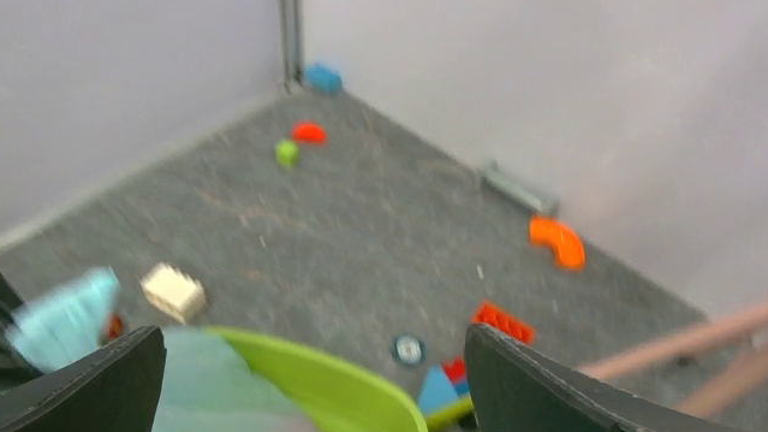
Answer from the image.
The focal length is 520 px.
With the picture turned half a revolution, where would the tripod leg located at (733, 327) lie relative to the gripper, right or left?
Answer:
left
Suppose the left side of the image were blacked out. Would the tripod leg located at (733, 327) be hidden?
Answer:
no
